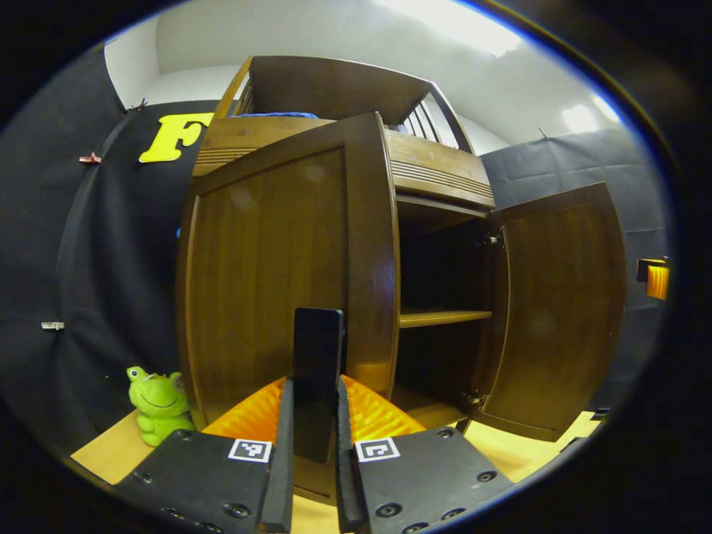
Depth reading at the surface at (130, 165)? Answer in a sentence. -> Relative to the camera, the surface at (130, 165) sits at a depth of 54.2 centimeters.
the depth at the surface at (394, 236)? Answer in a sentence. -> The distance between the lens and the surface at (394, 236) is 15.5 centimeters.
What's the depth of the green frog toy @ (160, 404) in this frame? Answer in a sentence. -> The green frog toy @ (160, 404) appears at a camera distance of 28.8 centimeters.
